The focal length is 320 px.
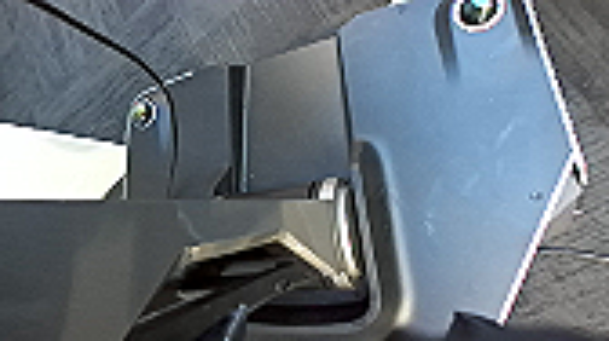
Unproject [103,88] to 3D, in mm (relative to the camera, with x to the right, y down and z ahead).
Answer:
(-646, -284, 1058)

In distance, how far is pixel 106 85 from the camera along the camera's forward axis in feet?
3.455

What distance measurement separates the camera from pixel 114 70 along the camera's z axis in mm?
1043

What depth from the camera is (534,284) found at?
1.983 feet

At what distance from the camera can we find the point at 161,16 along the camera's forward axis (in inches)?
38.68

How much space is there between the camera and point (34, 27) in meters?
1.175

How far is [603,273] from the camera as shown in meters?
0.573

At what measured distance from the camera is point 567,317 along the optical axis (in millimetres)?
585

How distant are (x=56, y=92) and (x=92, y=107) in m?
0.191

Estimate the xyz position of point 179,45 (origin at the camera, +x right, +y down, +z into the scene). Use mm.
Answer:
(-350, -386, 951)

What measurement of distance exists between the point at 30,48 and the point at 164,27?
0.625m

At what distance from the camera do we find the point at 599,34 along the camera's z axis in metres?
0.598

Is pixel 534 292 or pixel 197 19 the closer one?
pixel 534 292

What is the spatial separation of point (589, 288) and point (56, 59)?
1635mm

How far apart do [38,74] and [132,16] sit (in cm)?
46.9

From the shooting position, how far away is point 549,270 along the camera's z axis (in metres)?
0.599

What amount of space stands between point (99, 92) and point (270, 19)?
646 millimetres

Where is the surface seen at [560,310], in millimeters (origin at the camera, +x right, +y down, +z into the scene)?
(496, 257, 590)

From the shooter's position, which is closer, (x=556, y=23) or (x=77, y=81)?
(x=556, y=23)

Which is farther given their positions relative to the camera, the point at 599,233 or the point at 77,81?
the point at 77,81

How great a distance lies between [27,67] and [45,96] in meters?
0.158
